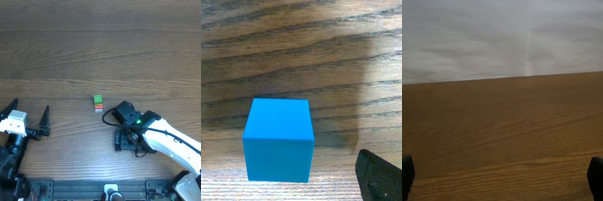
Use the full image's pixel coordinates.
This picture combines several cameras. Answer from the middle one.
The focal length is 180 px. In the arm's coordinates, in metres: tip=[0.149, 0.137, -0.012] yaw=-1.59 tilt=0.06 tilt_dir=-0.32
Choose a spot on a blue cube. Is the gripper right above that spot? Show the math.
Blue cube: at (278, 139)
Spot straight below the gripper: (277, 150)
Error right in the image ≈ 0.003 m
Error up in the image ≈ 0.032 m
Image right, in the arm's axes = (cos(yaw), sin(yaw)) = (cos(-1.59), sin(-1.59)) = (-0.019, -1.000)
Image up, in the arm's axes = (-sin(yaw), cos(yaw)) = (1.000, -0.019)
Move = error right × image right + error up × image up = 0.003 × (-0.019, -1.000) + 0.032 × (1.000, -0.019) = (0.032, -0.004) m
Target = tip + move = (0.149, 0.137) + (0.032, -0.004) = (0.181, 0.133) m
Length of the move = √(0.032² + (-0.004)²) = 0.032 m
Lined up (within 0.02 m)? 0.032 ≥ 0.02, so no
